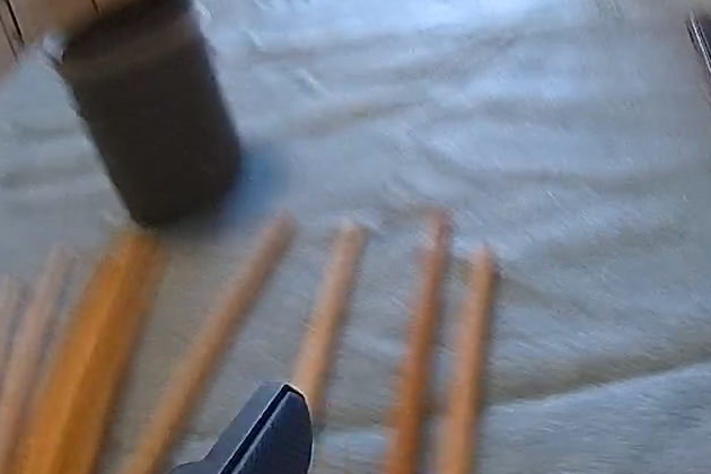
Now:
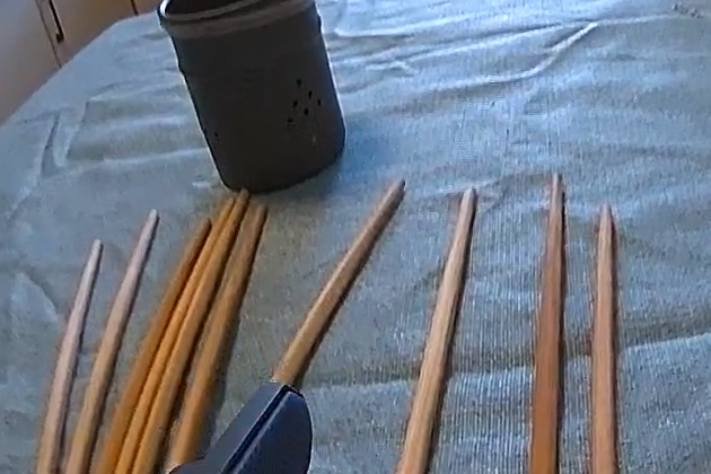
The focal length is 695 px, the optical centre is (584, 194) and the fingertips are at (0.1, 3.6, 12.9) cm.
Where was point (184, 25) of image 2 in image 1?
[77, 69]
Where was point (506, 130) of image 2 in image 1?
[403, 154]
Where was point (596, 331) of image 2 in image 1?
[461, 389]
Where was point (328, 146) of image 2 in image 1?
[222, 177]
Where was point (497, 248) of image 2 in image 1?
[374, 291]
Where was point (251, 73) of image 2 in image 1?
[142, 111]
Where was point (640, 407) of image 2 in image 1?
out of view
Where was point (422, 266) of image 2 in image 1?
[300, 310]
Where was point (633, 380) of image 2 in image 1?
[493, 447]
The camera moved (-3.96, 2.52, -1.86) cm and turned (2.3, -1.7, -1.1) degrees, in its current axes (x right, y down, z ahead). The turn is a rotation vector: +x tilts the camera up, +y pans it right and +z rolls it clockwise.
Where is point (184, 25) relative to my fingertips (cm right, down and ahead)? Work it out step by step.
Match in image 1: (77, 69)
Lens distortion: too large to triangulate
Estimated depth ≈ 26.9 cm
Right of the camera ≈ -18.1 cm
Down from the camera ≈ -7.6 cm
From the fingertips = (right, down, depth) − fingertips = (-18.1, -7.6, 26.9) − (0.1, 3.6, 12.9) = (-18.2, -11.2, 14.0) cm
Between the fingers? no
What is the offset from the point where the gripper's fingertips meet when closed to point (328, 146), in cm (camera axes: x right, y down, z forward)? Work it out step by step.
Match in image 1: (222, 177)
Lens distortion: too large to triangulate
Estimated depth ≈ 33.8 cm
Right of the camera ≈ -13.1 cm
Down from the camera ≈ -2.5 cm
From the fingertips = (right, down, depth) − fingertips = (-13.1, -2.5, 33.8) − (0.1, 3.6, 12.9) = (-13.2, -6.1, 20.9) cm
Between the fingers? no
